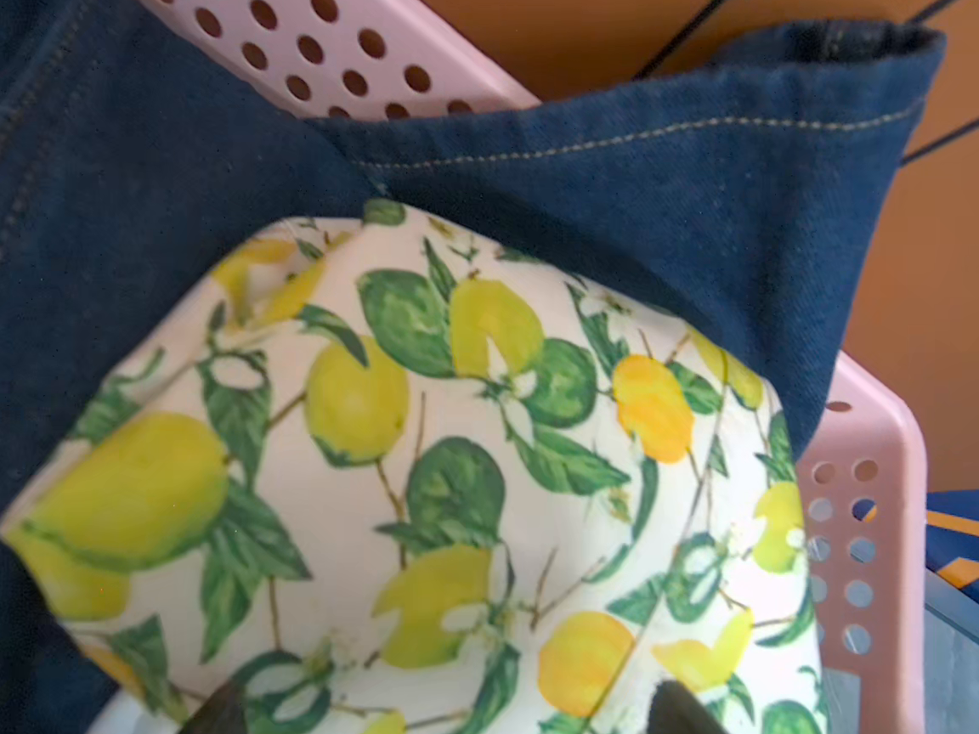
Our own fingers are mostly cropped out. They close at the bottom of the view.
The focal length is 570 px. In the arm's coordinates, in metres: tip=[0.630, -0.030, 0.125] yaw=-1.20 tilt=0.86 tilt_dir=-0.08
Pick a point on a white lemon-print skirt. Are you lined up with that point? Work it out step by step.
White lemon-print skirt: at (407, 465)
Where the gripper would land if lowered straight down: (420, 706)
Offset right in the image ≈ -0.008 m
Offset up in the image ≈ 0.040 m
Image right, in the arm's axes = (cos(yaw), sin(yaw)) = (cos(-1.20), sin(-1.20)) = (0.362, -0.932)
Image up, in the arm's axes = (-sin(yaw), cos(yaw)) = (0.932, 0.362)
Move = offset right * image right + offset up * image up = -0.008 * (0.362, -0.932) + 0.040 * (0.932, 0.362) = (0.034, 0.022) m
New position = tip + move = (0.630, -0.030) + (0.034, 0.022) = (0.664, -0.008) m
Distance to move = sqrt(0.034^2 + 0.022^2) = 0.040 m
Lined up (within 0.02 m)? 0.040 >= 0.02, so no
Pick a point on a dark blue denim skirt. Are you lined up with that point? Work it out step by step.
Dark blue denim skirt: at (10, 244)
Where the gripper would land if lowered straight down: (420, 706)
Offset right in the image ≈ -0.075 m
Offset up in the image ≈ 0.073 m
Image right, in the arm's axes = (cos(yaw), sin(yaw)) = (cos(-1.20), sin(-1.20)) = (0.362, -0.932)
Image up, in the arm's axes = (-sin(yaw), cos(yaw)) = (0.932, 0.362)
Move = offset right * image right + offset up * image up = -0.075 * (0.362, -0.932) + 0.073 * (0.932, 0.362) = (0.041, 0.096) m
New position = tip + move = (0.630, -0.030) + (0.041, 0.096) = (0.671, 0.066) m
Distance to move = sqrt(0.041^2 + 0.096^2) = 0.104 m
Lined up (within 0.02 m)? 0.104 >= 0.02, so no
